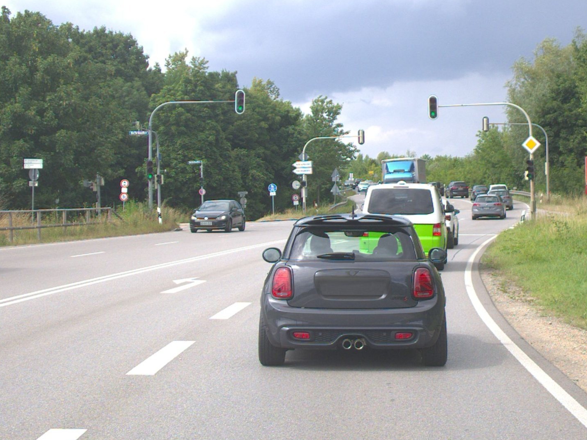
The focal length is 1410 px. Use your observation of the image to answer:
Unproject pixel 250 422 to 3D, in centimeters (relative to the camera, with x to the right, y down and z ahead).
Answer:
(-30, 142, 991)

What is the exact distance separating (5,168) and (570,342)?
165 ft

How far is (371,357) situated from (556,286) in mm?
13454

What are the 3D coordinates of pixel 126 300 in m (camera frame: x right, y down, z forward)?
(-2.57, 1.22, 21.67)

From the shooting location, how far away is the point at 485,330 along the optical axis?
16864 mm

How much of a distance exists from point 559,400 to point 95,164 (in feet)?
187

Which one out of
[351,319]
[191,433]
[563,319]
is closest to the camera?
[191,433]

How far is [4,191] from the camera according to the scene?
62492 millimetres

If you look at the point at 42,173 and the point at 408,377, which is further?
the point at 42,173

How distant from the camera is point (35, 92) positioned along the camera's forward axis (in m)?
63.7

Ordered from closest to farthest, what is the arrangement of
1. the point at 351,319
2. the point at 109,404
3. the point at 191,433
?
the point at 191,433
the point at 109,404
the point at 351,319

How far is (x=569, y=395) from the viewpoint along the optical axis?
11.2 m

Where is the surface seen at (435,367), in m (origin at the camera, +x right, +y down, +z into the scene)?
(1.28, 1.32, 12.67)

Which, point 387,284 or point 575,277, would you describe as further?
point 575,277

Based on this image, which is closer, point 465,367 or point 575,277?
point 465,367

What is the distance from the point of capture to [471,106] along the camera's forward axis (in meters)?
61.4

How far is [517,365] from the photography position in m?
13.4

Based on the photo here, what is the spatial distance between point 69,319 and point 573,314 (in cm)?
674

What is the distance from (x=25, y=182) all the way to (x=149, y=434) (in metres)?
55.2

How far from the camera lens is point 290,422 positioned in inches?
387

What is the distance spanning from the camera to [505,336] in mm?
16225

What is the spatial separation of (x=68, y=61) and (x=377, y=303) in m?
53.9

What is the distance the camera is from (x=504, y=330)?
16.8 meters
